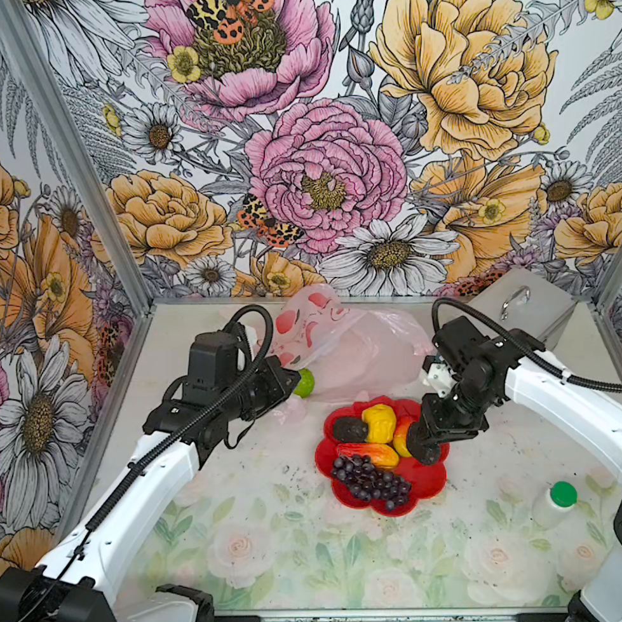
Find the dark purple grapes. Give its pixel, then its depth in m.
(365, 480), 0.876 m
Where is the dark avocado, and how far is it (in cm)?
(349, 430), 90.9 cm
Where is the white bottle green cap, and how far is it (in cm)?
(555, 503), 80.4 cm
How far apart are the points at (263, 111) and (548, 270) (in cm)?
78.1
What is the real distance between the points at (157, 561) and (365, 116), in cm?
89.9
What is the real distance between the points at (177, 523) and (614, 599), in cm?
70.2
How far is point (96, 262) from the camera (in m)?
1.07
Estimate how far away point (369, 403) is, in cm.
95.9
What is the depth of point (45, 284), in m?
0.89
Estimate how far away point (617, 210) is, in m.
1.10
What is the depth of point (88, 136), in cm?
95.6
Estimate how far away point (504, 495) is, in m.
0.91
